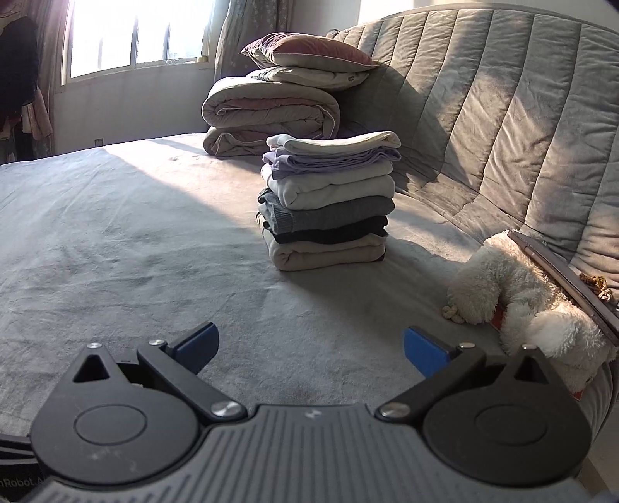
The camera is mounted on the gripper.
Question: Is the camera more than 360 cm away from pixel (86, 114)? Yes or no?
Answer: No.

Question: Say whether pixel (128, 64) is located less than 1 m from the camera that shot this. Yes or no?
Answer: No.

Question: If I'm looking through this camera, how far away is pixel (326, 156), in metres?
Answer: 0.380 m.

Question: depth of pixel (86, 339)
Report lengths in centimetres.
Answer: 26.6 cm.

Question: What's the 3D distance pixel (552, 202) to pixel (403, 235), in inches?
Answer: 13.1 in.

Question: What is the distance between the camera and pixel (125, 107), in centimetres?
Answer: 185.1 cm.

